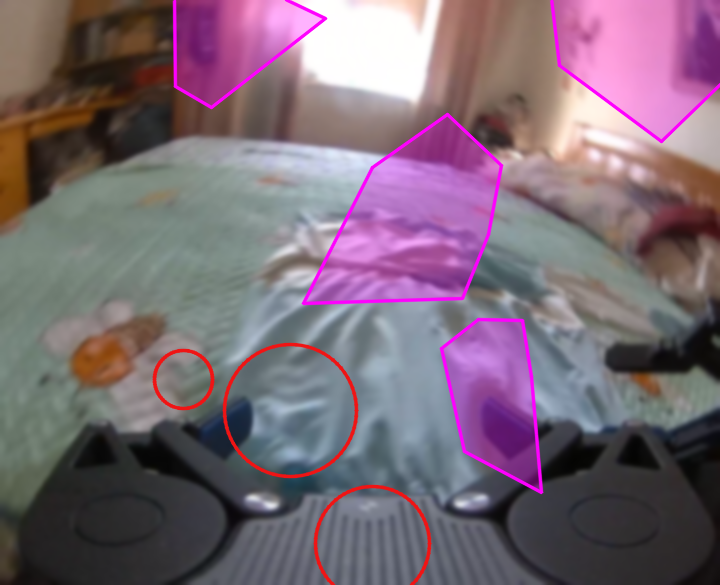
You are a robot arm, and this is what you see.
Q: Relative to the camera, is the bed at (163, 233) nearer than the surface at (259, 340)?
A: No
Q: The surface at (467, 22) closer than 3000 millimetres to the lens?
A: Yes
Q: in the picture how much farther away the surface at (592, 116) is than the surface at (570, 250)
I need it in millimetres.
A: Something like 871 millimetres.
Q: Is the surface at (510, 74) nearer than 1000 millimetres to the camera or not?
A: No
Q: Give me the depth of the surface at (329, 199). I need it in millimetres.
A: It's about 733 millimetres away.
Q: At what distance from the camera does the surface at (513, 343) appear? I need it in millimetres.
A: I'd estimate 355 millimetres.
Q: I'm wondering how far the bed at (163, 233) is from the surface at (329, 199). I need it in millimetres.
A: Roughly 365 millimetres.
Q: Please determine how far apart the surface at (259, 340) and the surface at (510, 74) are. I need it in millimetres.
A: About 2933 millimetres, straight-line.
